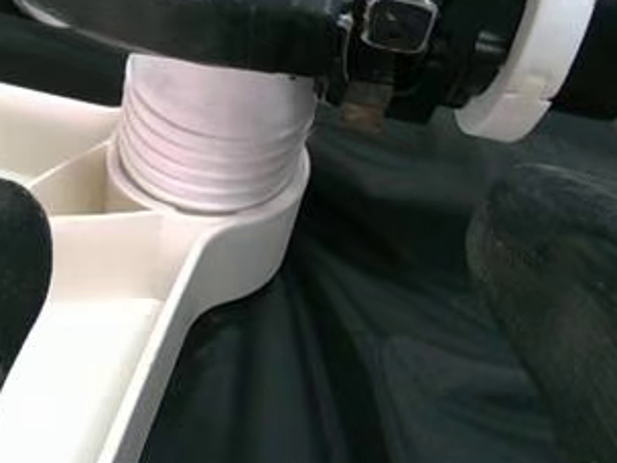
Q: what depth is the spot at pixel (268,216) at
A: The spot at pixel (268,216) sits about 213 mm away.
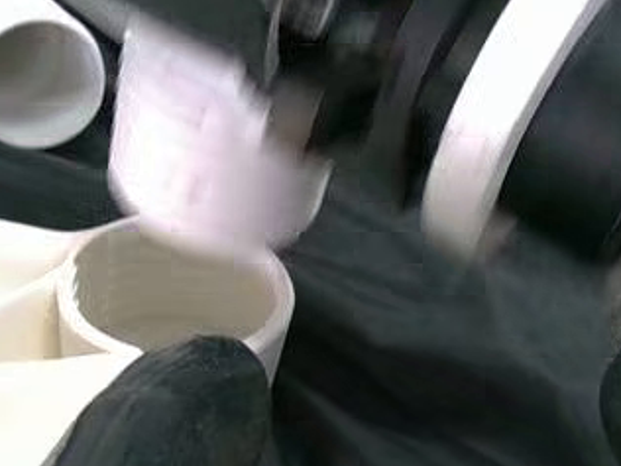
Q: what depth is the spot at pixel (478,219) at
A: The spot at pixel (478,219) sits about 109 mm away.
